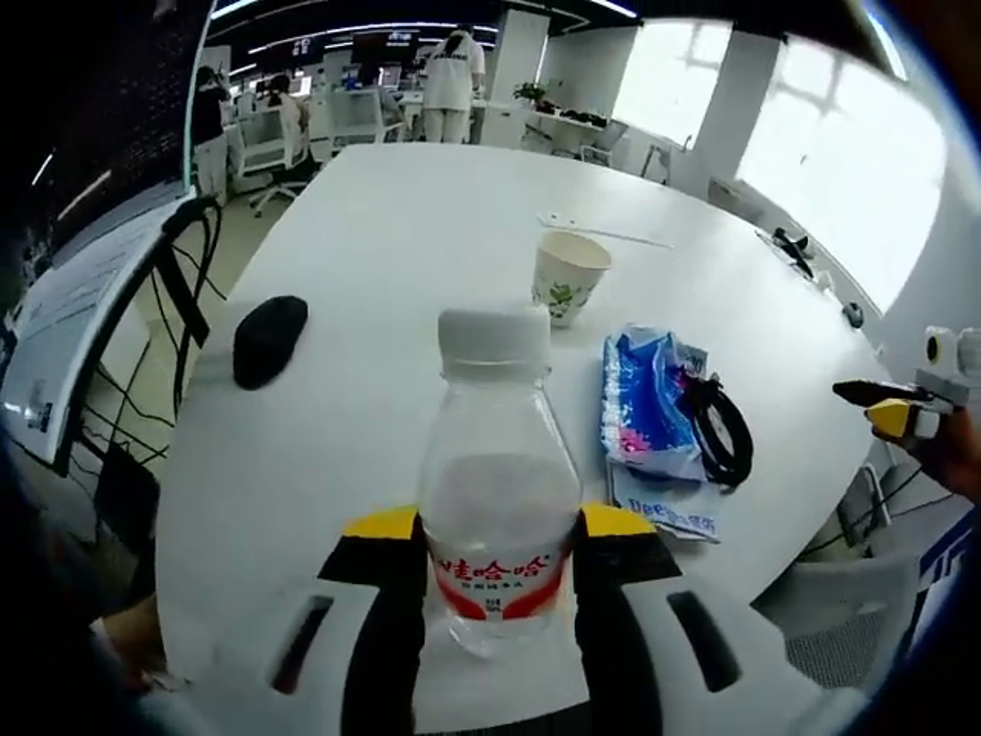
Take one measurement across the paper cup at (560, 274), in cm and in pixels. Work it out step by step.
Physical span ≈ 6.0 cm
Opposite edges: (536, 258), (589, 294)
Apparent span = √((589 - 536)² + (294 - 258)²) = 64 px
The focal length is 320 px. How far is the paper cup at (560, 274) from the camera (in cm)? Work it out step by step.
Distance = focal length · physical span / apparent span = 320 · 6.0 / 64 = 30.0 cm
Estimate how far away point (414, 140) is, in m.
2.264
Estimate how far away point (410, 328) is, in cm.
29.4
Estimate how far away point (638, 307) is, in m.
0.387
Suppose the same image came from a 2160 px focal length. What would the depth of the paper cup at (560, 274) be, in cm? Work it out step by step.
Distance = focal length · physical span / apparent span = 2160 · 6.0 / 64 = 202.5 cm
